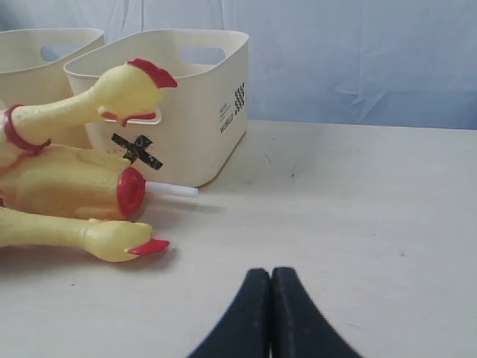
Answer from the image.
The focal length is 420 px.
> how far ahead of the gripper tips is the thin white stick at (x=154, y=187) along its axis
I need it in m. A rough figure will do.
0.37 m.
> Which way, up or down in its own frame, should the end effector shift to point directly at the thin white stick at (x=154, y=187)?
Down.
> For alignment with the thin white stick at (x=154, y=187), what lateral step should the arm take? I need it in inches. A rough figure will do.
Left 5 in.
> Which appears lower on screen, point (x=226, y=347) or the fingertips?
Point (x=226, y=347).
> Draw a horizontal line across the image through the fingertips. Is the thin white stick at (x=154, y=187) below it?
No.
